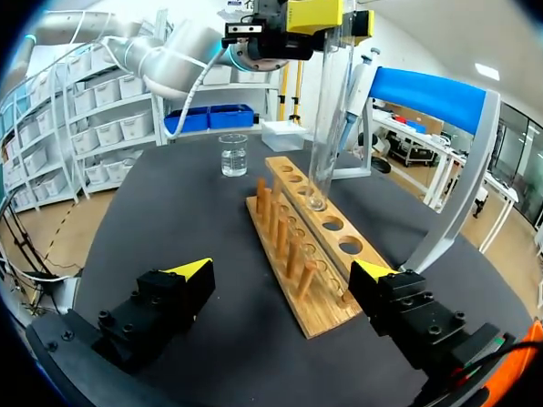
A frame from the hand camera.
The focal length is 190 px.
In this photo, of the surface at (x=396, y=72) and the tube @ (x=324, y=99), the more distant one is the surface at (x=396, y=72).
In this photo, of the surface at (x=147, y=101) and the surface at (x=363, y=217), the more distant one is the surface at (x=147, y=101).
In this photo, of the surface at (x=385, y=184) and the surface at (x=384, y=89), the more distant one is the surface at (x=385, y=184).
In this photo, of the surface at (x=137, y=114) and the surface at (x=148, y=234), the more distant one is the surface at (x=137, y=114).
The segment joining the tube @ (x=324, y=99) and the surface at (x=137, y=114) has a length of 2.188 metres.
